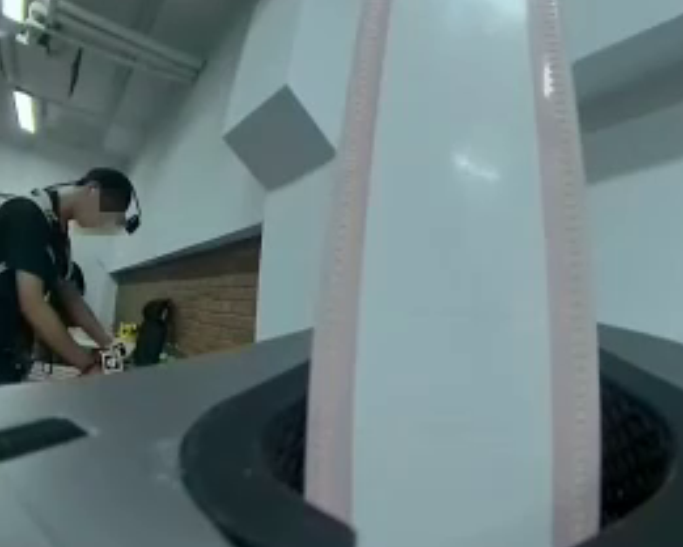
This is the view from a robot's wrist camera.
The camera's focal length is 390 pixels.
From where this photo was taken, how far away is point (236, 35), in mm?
Around 2247 mm
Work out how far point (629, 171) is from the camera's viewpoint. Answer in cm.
Around 51.7 cm
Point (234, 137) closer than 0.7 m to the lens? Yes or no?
No
